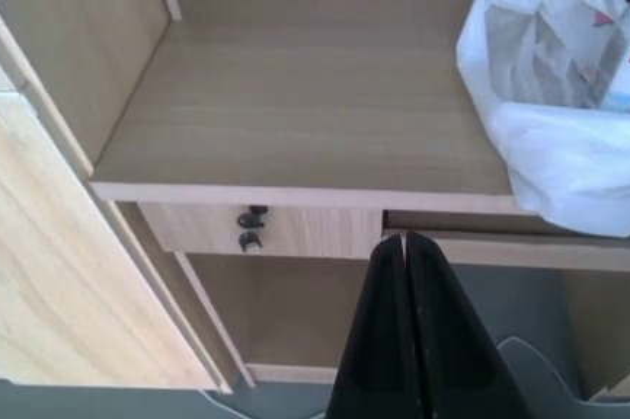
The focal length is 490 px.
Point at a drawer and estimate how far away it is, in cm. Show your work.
Pixel: (197, 227)
Opposite edges: (151, 227), (381, 234)
Size in the image = √((381 − 151)² + (234 − 227)²) = 230 px
Physical size ≈ 29.1 cm
Depth = focal length × physical size ÷ size in the image = 490 × 29.1 ÷ 230 = 62.0 cm
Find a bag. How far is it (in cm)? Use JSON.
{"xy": [587, 157], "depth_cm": 45.7}
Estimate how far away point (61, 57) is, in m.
0.49
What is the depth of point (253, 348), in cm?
106.3
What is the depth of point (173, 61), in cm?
65.9
